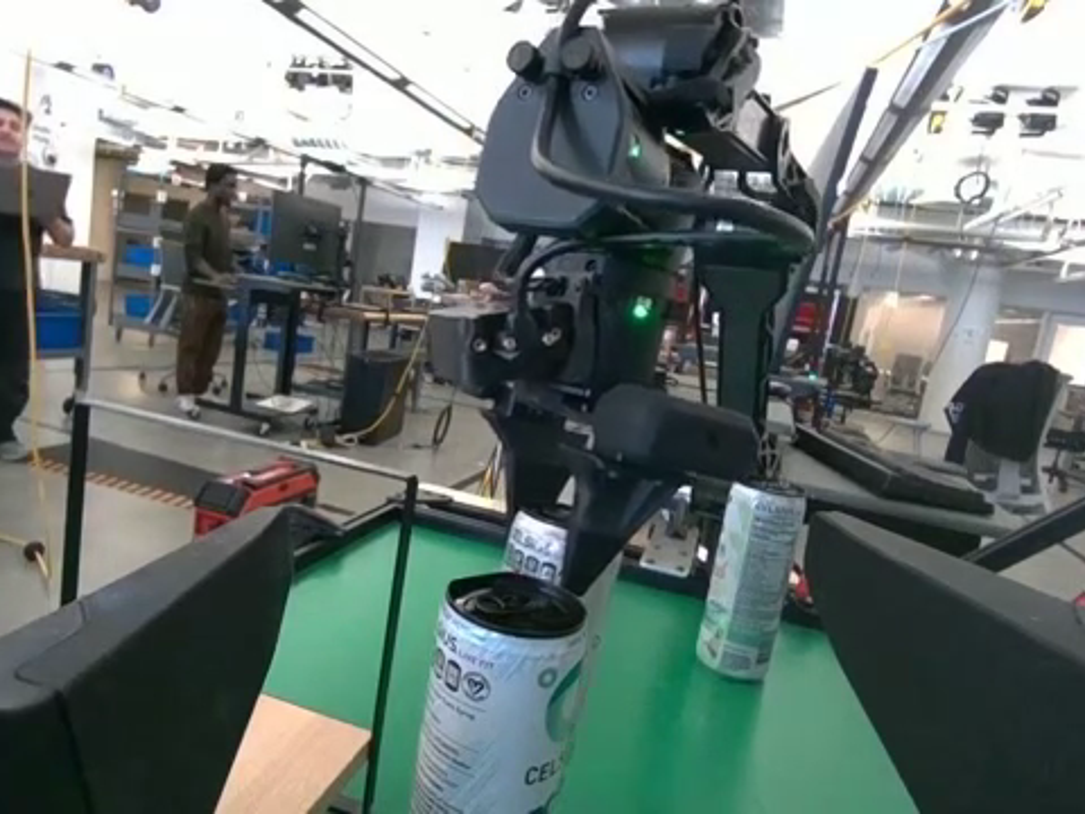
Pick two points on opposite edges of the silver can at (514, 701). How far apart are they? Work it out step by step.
Real span ≈ 5.5 cm
Opposite edges: (427, 688), (574, 710)
Apparent span = √((574 − 427)² + (710 − 688)²) = 149 px
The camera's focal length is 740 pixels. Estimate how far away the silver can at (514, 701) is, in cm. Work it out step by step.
Distance from the camera = focal length × real span / apparent span = 740 × 5.5 / 149 = 27.3 cm
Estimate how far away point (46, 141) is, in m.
4.71
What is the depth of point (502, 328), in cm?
32.2
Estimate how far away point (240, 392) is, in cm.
464.8
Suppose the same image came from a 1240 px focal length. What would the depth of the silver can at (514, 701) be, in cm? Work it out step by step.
Distance from the camera = focal length × real span / apparent span = 1240 × 5.5 / 149 = 45.8 cm
